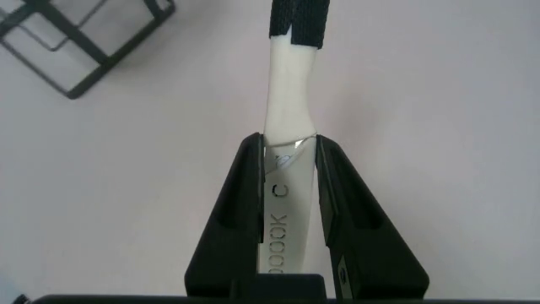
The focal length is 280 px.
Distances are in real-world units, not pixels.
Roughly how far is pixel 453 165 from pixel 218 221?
0.876 feet

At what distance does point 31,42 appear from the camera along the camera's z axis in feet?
0.922

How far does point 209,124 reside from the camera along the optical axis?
0.264 meters

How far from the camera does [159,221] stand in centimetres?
23.3

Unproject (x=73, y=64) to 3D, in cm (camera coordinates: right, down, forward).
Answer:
(-19.3, -8.6, 27.6)

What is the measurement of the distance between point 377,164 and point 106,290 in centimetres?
25.3

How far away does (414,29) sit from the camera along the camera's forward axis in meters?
0.316

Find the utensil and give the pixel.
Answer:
[287,84]

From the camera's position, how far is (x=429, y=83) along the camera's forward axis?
0.293m

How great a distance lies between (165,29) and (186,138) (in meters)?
0.133

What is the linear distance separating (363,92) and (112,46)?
0.864ft

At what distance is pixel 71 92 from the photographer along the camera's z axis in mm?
266

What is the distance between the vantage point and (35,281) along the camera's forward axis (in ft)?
0.708

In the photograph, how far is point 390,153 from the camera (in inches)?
10.37

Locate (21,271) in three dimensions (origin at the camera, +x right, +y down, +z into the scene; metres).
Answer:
(-0.194, 0.096, 0.218)
